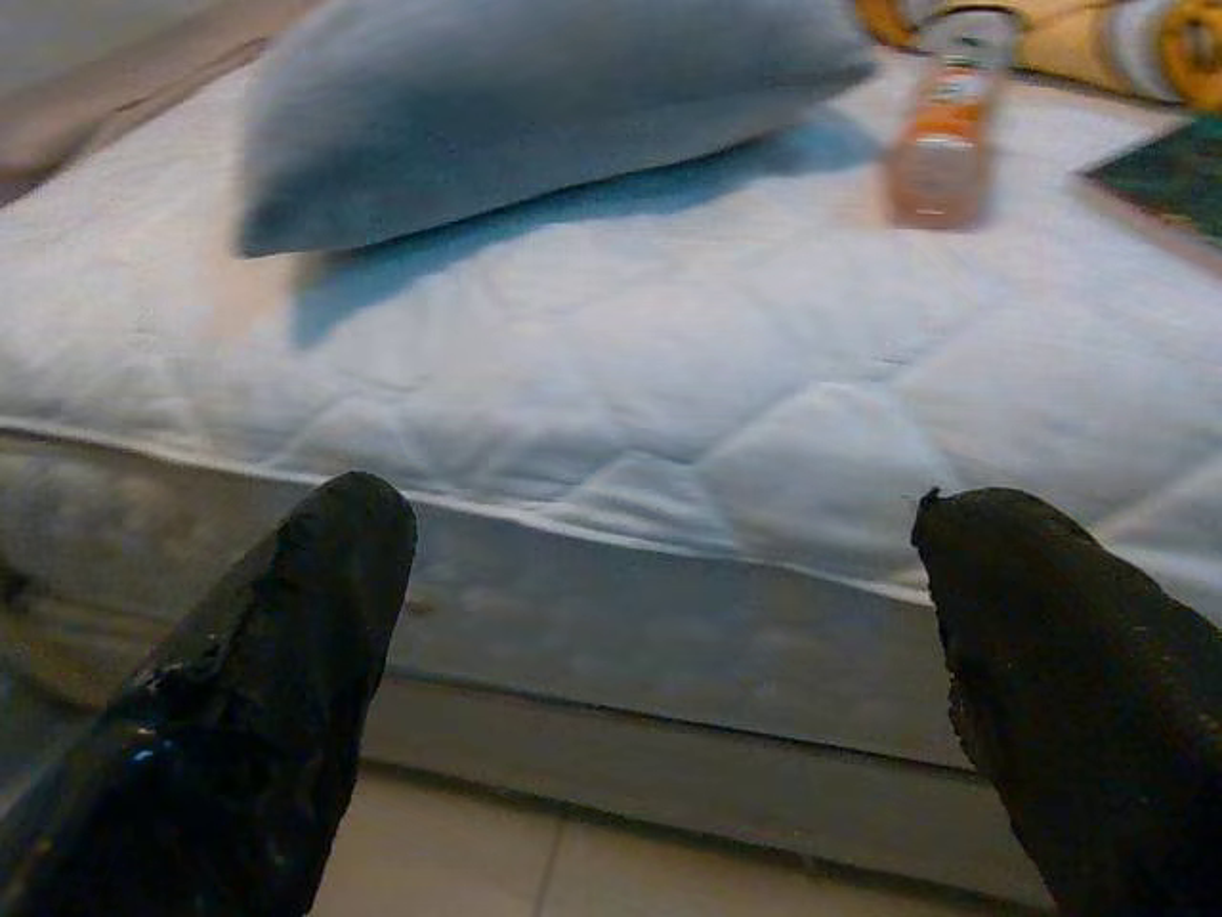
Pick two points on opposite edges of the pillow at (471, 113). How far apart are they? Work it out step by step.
Physical size ≈ 35.4 cm
Endpoints: (247, 132), (857, 81)
Apparent size = sqrt((857 - 247)^2 + (132 - 81)^2) = 612 px
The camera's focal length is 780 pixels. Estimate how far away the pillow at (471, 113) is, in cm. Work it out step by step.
Depth = focal length * physical size / apparent size = 780 * 35.4 / 612 = 45.1 cm
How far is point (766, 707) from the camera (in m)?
0.53
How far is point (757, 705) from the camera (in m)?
0.53
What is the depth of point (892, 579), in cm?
39.6
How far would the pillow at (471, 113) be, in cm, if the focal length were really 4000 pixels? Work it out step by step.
Depth = focal length * physical size / apparent size = 4000 * 35.4 / 612 = 231.4 cm
